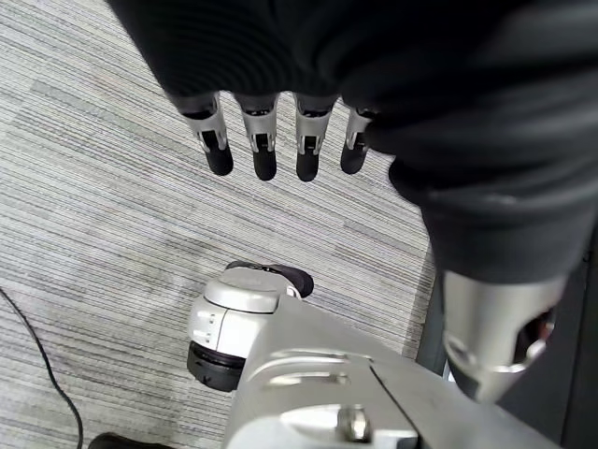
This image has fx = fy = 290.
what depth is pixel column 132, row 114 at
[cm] 58.6 cm
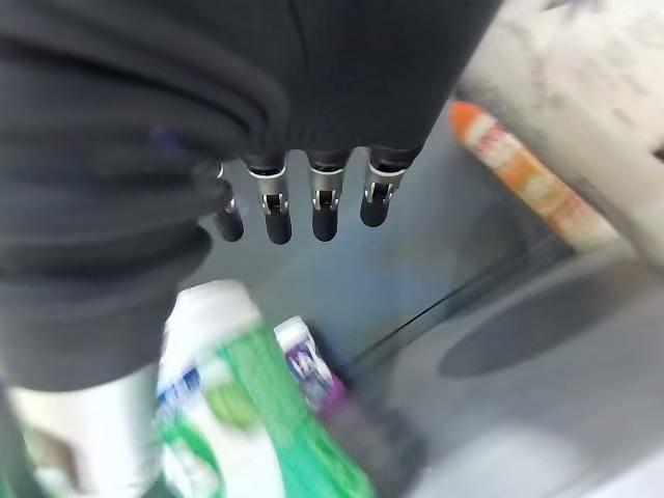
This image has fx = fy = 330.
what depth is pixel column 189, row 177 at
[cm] 6.3 cm
